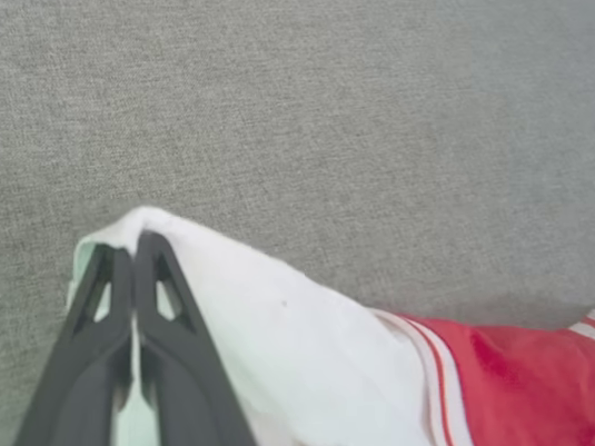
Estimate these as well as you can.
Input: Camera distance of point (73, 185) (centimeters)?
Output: 18.3 centimeters.
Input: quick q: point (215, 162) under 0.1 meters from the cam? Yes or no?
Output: No.
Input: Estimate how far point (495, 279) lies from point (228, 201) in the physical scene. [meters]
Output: 0.129 meters.
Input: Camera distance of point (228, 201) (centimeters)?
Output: 21.4 centimeters.
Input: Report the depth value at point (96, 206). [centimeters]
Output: 18.5 centimeters.
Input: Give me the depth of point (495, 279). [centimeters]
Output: 27.4 centimeters.
